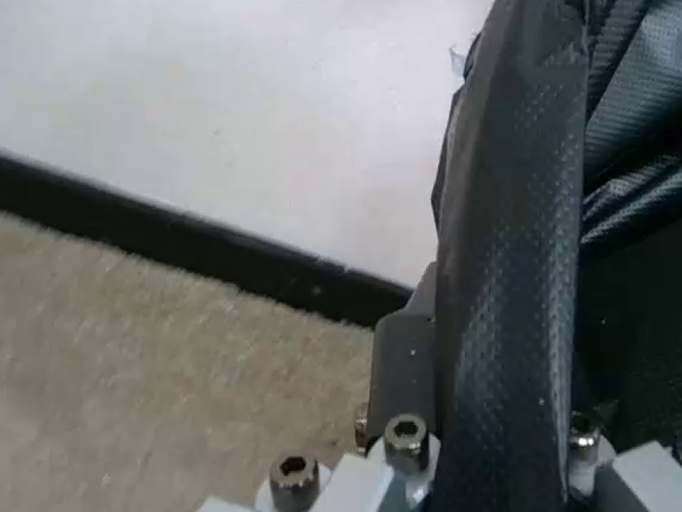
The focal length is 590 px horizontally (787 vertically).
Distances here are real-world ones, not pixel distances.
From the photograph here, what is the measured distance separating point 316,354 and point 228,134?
0.623ft

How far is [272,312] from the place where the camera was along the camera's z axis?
62.1 centimetres

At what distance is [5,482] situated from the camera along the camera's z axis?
0.472 metres

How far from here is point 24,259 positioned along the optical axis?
0.569 meters

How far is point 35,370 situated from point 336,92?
305 millimetres

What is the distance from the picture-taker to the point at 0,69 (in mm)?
498

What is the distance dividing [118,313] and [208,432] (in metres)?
0.125

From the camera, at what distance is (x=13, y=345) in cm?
52.9

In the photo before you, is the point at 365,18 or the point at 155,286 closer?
the point at 365,18

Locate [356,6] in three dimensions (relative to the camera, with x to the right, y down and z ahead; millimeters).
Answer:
(14, -146, 460)

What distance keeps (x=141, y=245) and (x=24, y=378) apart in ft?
0.422

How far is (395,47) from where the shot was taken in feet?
1.555

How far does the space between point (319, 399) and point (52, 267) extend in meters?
0.262

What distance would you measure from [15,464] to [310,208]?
279mm

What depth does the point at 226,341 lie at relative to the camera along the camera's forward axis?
58.8 cm

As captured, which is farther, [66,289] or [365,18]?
[66,289]

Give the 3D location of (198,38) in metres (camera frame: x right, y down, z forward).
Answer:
(-0.111, -0.130, 0.484)

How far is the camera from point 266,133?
521 mm

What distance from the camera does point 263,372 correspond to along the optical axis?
1.902 ft

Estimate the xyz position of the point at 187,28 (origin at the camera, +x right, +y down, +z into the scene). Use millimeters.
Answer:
(-119, -135, 481)
